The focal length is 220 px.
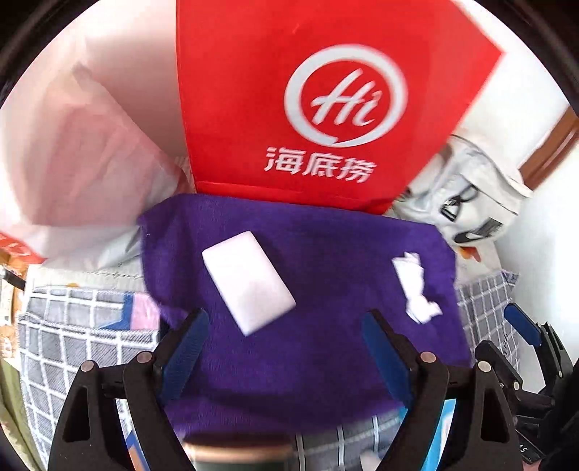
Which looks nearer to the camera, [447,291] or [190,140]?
[190,140]

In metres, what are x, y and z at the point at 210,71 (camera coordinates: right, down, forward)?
(-0.046, -0.109, 0.096)

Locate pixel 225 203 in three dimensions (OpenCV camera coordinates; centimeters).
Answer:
(-5.9, -4.6, 20.6)

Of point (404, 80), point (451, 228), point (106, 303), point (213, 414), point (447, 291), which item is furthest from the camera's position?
point (451, 228)

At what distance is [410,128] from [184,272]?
0.743 ft

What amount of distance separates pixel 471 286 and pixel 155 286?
448 millimetres

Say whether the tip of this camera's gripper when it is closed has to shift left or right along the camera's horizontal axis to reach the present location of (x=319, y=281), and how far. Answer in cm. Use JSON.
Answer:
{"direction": "right", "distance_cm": 3.5}

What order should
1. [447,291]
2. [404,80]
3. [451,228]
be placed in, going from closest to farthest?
[404,80]
[447,291]
[451,228]

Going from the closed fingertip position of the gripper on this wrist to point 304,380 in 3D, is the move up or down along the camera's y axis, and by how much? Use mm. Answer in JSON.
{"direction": "down", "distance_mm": 85}

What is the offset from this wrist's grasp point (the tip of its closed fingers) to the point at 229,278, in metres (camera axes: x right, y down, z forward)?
(-0.046, -0.013, 0.050)

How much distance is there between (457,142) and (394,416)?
1.052ft

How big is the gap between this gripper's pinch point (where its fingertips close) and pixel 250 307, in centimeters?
5.3

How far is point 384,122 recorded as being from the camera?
135 mm

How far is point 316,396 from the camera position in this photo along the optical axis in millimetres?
177

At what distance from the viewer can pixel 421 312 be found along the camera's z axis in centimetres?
22.3

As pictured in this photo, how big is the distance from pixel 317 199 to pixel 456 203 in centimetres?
19.9

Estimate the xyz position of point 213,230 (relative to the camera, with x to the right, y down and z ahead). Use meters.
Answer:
(-0.069, -0.021, 0.206)

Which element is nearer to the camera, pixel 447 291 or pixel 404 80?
pixel 404 80

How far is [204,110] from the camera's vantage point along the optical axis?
4.83 inches

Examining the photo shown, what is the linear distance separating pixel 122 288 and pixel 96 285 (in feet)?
0.117

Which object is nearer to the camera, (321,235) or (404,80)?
(404,80)

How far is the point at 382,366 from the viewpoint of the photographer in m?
0.082

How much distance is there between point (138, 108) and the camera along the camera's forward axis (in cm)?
16.5

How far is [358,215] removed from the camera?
23.7 cm

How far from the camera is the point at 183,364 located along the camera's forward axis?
3.02 inches

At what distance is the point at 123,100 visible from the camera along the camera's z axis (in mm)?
151

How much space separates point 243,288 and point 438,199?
26.3 centimetres
